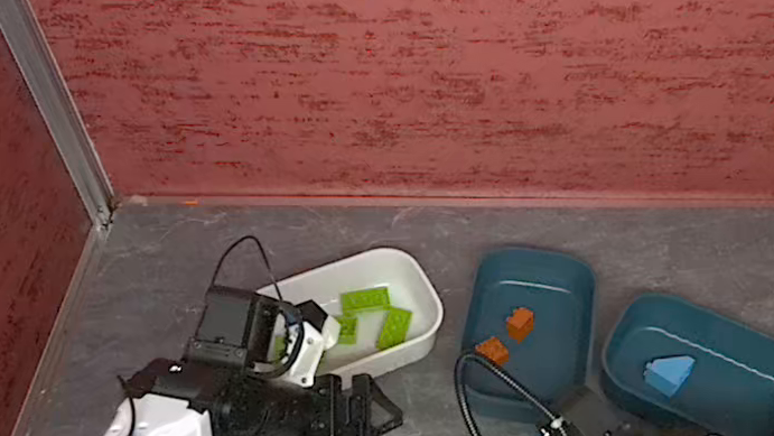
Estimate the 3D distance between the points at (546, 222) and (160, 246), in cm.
57.5
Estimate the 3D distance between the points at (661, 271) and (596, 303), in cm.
17.1
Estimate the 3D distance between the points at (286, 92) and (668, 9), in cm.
52.0
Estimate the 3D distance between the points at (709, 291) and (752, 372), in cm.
14.3
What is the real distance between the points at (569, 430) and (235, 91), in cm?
70.1
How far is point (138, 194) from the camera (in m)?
1.289
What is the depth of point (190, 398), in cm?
59.8
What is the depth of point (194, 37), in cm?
106.1
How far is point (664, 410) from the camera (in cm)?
94.9
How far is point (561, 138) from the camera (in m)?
1.193
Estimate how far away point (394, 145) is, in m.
1.199
